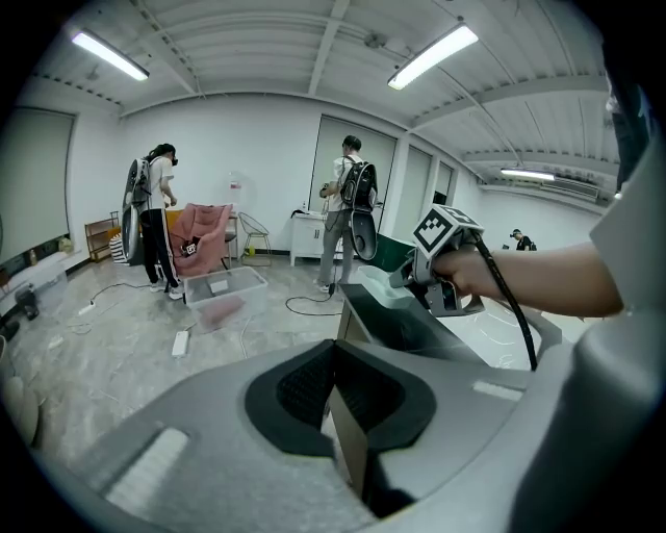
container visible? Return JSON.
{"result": true}
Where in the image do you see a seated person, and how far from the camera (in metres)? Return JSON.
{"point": null, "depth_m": null}
